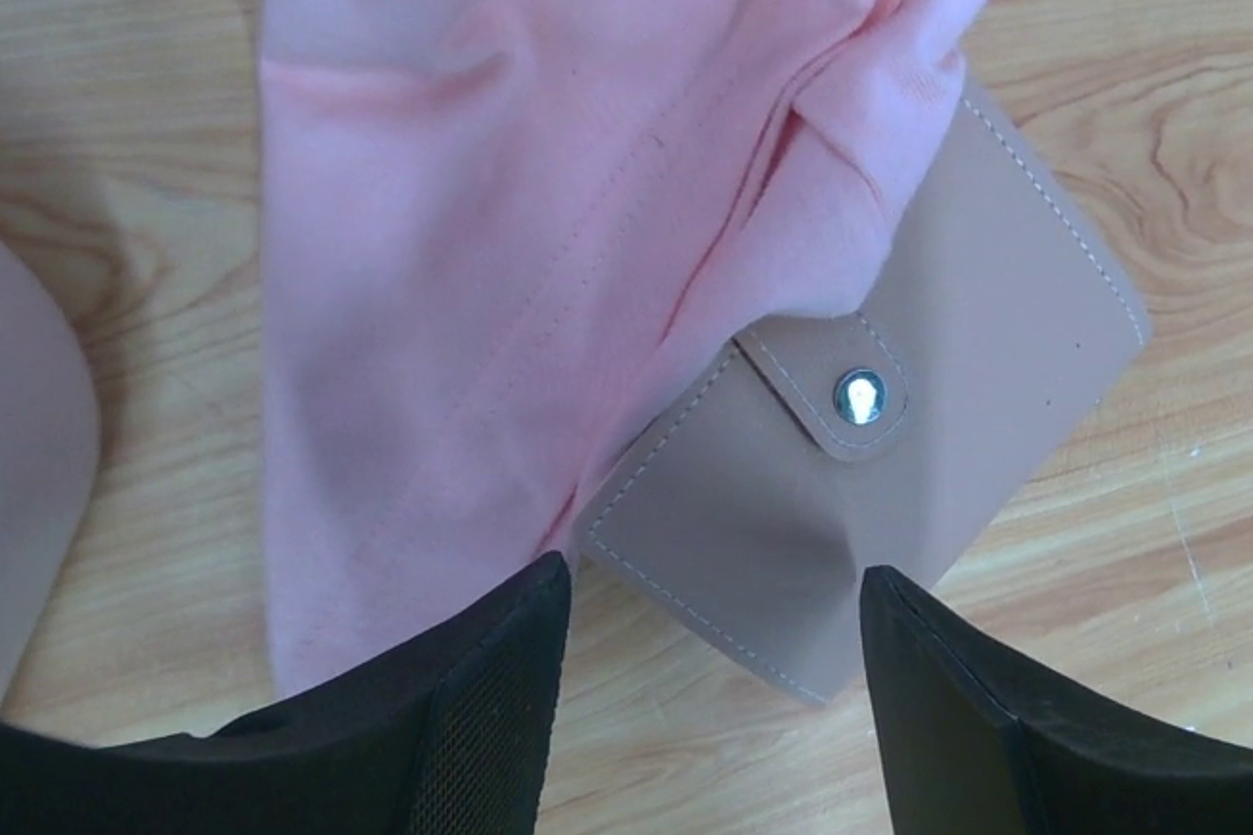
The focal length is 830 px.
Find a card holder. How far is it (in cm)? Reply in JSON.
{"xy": [964, 383], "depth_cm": 15.3}
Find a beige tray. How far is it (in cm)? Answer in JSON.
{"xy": [25, 479], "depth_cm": 10.7}
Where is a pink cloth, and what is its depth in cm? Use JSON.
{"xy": [525, 269], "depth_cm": 13.9}
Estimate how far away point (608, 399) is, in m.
0.142
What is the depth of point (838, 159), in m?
0.125
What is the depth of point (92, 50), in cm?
12.3
